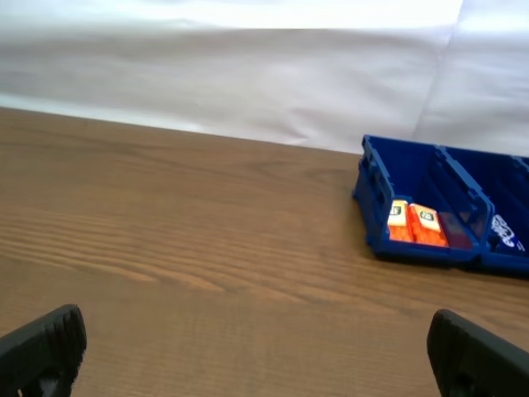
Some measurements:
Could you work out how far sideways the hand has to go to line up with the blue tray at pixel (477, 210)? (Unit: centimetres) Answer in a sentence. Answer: The sideways correction needed to align the end effector with the blue tray at pixel (477, 210) is 21.4 centimetres right.
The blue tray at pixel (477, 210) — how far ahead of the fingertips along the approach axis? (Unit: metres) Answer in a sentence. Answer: In the gripper's forward direction, the gap from the tips to the blue tray at pixel (477, 210) measures 0.258 metres.
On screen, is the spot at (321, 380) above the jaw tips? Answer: No.
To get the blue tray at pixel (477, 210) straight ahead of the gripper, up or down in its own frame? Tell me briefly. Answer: It's down.
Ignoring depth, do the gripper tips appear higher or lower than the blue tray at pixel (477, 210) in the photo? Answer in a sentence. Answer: The gripper tips are lower in the photo.
